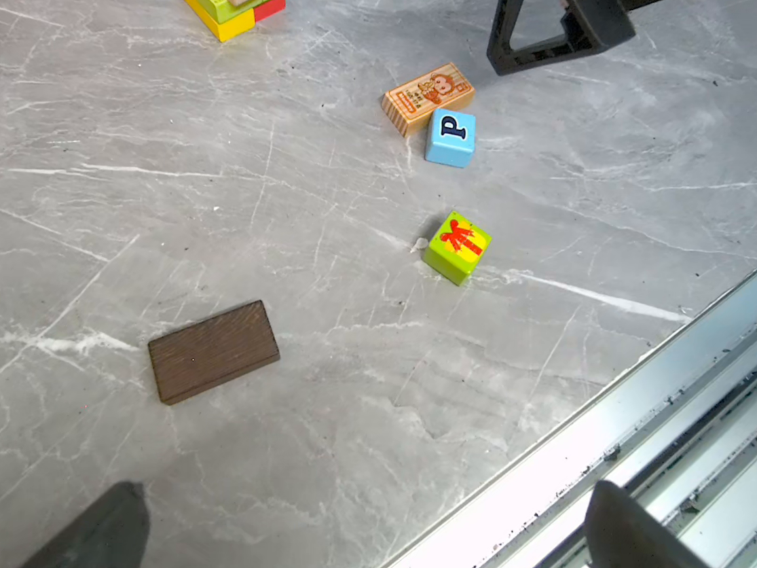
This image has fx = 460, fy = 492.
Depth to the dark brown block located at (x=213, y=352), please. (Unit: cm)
23.3 cm
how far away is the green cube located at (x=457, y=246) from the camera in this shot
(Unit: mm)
266 mm
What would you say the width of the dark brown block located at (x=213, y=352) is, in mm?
32 mm
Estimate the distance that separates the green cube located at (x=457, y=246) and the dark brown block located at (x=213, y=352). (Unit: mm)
144 mm
